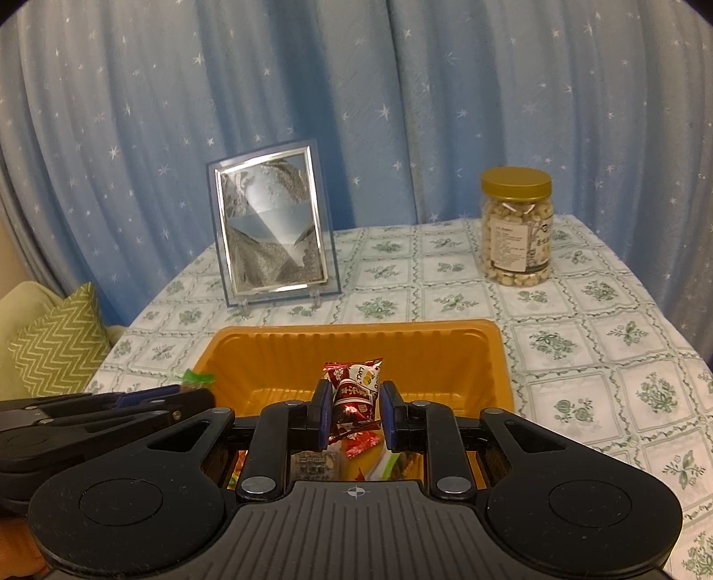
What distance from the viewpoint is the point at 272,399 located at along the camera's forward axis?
0.328 m

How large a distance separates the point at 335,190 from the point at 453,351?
47.1 centimetres

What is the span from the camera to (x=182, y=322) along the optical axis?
0.484 meters

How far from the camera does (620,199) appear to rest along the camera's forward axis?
22.84 inches

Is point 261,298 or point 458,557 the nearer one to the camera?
point 458,557

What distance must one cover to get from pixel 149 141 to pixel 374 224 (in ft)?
1.945

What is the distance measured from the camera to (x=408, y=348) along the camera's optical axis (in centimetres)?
28.3

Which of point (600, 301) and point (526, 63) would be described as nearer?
point (600, 301)

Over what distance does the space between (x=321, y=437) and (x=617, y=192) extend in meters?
0.854

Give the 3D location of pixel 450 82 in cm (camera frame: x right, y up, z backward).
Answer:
(18.3, 43.4, -51.4)

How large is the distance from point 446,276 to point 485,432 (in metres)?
0.395

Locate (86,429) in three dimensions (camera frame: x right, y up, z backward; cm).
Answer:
(-10.1, -4.5, -8.8)

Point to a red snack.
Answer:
(354, 388)

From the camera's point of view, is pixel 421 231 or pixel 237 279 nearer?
pixel 237 279

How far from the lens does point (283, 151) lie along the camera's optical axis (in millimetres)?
411

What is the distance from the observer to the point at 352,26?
417 mm

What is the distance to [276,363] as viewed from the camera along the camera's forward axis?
324 mm

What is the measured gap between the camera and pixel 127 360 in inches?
16.62
